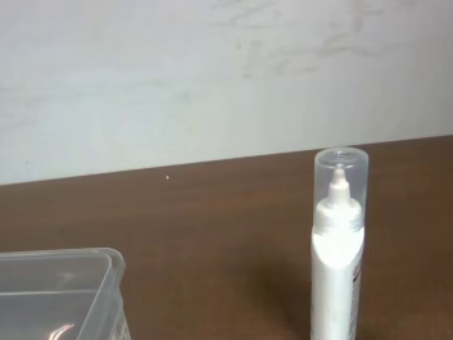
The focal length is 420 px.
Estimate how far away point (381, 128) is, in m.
0.58
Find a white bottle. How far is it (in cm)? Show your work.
Position in the image: (338, 232)
Endpoints: (311, 263), (359, 264)
Size in the image = √((359 − 311)² + (264 − 263)²) = 48 px
Physical size ≈ 2.8 cm
Distance = focal length × physical size ÷ size in the image = 420 × 2.8 ÷ 48 = 24.5 cm
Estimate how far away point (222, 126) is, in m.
0.60
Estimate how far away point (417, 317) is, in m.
0.31
